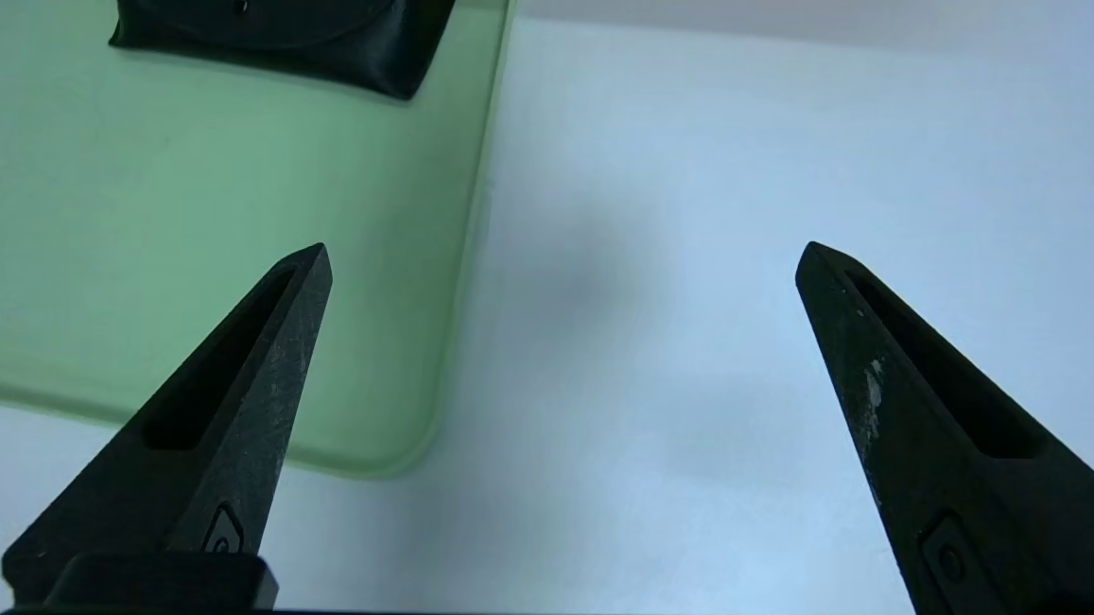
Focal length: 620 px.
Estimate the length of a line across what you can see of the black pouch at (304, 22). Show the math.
True size ≈ 16.4 cm
Opposite edges: (118, 22), (445, 22)
Size in pixels = 445 - 118 = 327 px
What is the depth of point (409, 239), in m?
0.286
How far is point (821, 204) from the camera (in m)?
0.268
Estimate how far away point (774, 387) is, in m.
0.258
